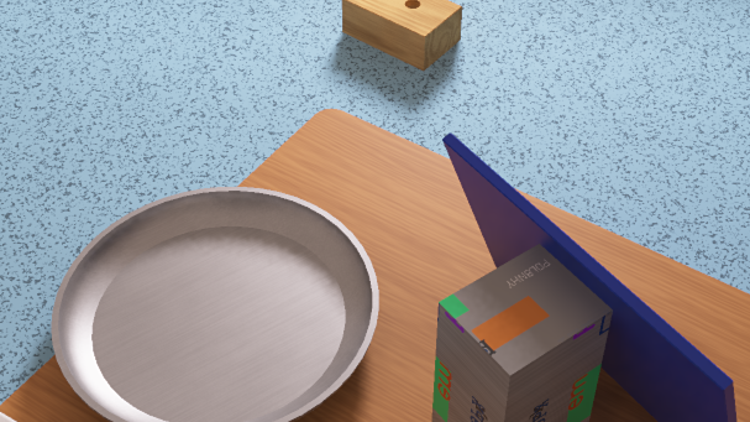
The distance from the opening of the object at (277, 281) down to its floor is 0.013 meters.
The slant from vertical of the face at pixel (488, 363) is 1°.
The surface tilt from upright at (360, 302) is 53°.
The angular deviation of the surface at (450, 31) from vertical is 0°.
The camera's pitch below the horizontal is 46°.
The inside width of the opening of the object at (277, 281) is 0.145 meters.
